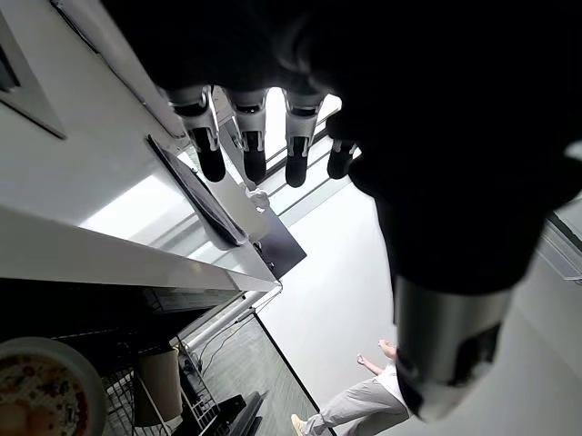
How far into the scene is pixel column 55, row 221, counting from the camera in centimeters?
12.9 centimetres
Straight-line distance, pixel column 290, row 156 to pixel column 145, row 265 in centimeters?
13.1 centimetres
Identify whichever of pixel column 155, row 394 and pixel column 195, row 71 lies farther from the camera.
Pixel column 155, row 394
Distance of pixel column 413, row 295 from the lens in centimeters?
7.6 centimetres
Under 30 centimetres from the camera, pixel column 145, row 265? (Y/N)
Y
